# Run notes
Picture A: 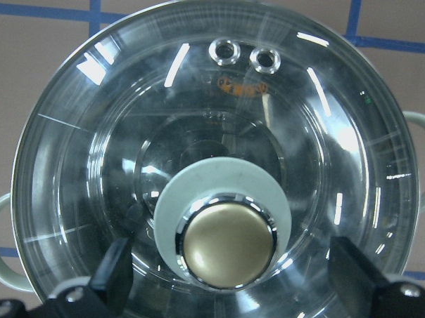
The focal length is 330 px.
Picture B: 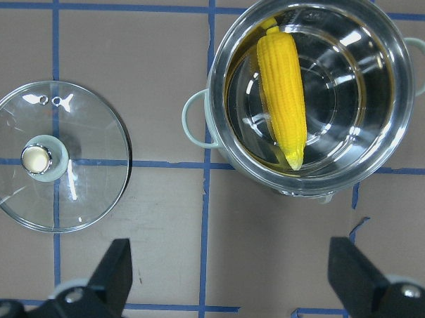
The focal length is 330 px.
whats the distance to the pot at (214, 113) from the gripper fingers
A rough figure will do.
25 centimetres
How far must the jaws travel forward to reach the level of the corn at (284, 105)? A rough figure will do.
28 centimetres
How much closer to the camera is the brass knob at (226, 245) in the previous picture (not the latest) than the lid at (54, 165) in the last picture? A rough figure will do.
33 centimetres
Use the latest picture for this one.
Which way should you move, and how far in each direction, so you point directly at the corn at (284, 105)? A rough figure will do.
right: 8 centimetres, up: 6 centimetres
